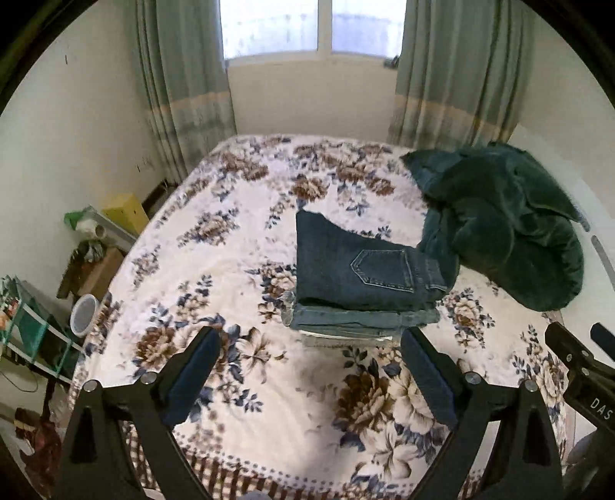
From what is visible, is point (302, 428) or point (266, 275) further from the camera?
point (266, 275)

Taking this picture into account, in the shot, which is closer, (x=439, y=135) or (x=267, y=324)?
(x=267, y=324)

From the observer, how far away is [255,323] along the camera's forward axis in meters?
0.57

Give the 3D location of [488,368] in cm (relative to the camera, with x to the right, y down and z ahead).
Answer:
(50.4, 28.8, 45.8)

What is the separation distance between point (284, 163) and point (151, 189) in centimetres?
152.6

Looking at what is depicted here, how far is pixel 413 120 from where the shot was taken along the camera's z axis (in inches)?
44.58

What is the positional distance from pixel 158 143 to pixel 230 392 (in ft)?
6.58

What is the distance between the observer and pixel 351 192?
898 mm

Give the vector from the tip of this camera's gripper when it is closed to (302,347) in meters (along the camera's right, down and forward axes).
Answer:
(-0.007, 0.161, 0.399)

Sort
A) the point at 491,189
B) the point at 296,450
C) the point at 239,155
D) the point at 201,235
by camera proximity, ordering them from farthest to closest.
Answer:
the point at 239,155
the point at 201,235
the point at 491,189
the point at 296,450

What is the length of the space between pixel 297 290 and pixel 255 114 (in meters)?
1.51

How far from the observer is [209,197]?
915 mm

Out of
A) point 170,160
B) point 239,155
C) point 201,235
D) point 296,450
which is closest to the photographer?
point 296,450

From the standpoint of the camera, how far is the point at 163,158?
1.66 meters

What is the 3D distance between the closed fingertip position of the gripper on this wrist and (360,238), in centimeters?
40.6

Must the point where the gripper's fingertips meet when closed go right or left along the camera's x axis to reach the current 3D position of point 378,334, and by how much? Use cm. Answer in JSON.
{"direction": "right", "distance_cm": 15.3}

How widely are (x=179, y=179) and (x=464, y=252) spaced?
2167mm

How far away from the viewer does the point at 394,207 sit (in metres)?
0.85

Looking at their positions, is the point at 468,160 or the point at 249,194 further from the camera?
the point at 249,194

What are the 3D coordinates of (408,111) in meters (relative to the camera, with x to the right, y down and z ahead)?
(0.605, -0.903, 1.090)

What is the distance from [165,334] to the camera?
54.0cm

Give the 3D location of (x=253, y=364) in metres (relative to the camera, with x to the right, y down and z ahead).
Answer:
(-0.120, 0.231, 0.499)

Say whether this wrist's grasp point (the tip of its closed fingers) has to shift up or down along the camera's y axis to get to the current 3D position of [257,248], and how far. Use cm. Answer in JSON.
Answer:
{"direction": "up", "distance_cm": 8.2}

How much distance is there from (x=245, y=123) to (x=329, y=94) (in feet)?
2.11

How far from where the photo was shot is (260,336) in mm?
545

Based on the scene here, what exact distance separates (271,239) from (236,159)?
2.086 feet

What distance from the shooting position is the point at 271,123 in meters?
1.43
